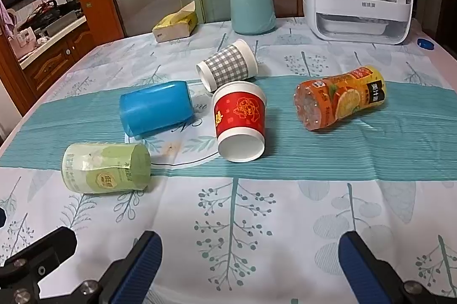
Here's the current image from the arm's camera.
Prompt: If the box drawn around the orange juice bottle at [325, 100] is expanded until it covers the red paper cup at [238, 102] too, which vertical edge of the box stays where it was, the left or right one?
Response: Right

Prompt: To push the red paper cup at [238, 102] away from the blue plastic cup at [154, 108], should I put my hand on the left or right side of the red paper cup at [238, 102], as seen from the camera?
Response: Left

Prompt: Suppose I rotate this shot 90° counterclockwise to make it portrait. Will the blue plastic cup at [154, 108] sit higher or lower in the frame than the orange juice bottle at [325, 100]?
Response: Lower

